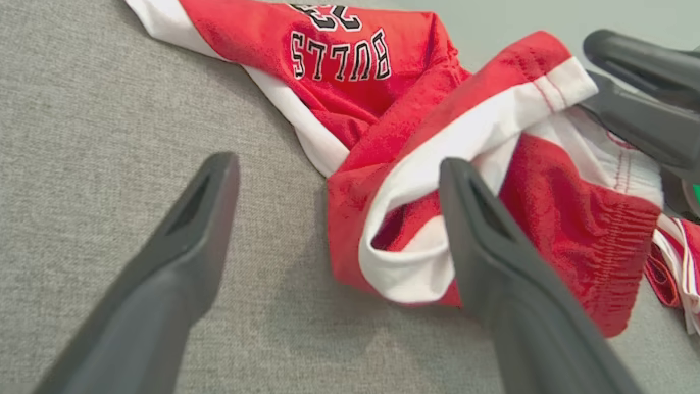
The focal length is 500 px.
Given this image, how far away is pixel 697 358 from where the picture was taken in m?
0.40

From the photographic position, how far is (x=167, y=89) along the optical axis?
201 millimetres

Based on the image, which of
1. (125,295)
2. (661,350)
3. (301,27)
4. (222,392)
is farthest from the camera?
(661,350)

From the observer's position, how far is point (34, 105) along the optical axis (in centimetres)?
16.1

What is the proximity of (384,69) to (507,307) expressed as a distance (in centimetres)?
19.0

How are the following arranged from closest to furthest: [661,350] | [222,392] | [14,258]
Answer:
[14,258] → [222,392] → [661,350]

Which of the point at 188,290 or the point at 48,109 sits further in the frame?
the point at 48,109

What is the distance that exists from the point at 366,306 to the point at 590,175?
9.9 cm

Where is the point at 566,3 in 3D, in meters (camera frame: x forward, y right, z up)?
(0.889, 0.392, 0.349)

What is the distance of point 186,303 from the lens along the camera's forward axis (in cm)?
7.7

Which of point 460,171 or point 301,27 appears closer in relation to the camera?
point 460,171

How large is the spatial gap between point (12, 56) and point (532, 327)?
0.606 feet

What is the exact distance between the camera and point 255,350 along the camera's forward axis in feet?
0.56

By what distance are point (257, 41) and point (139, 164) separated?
2.96 inches

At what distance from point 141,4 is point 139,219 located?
0.10m

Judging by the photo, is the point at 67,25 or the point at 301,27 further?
the point at 301,27

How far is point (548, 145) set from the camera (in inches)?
6.97

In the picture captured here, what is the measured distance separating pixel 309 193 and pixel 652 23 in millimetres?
1032

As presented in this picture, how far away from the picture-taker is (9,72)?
0.16m

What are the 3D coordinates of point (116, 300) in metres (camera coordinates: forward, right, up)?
(0.068, -0.032, -0.014)

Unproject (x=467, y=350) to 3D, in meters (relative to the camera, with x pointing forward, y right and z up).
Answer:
(0.236, 0.053, -0.069)

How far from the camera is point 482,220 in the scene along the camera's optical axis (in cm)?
8.8

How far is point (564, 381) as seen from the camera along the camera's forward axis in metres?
0.07
